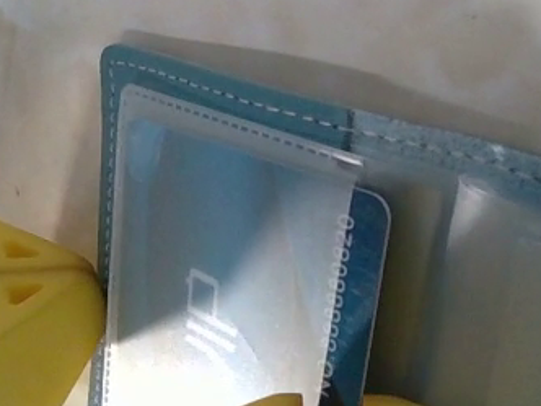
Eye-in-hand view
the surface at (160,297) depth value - 5 inches
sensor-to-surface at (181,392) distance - 5 inches
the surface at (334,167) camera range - 4 inches
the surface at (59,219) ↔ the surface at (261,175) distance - 3 inches
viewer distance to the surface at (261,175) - 4 inches
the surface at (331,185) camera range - 4 inches
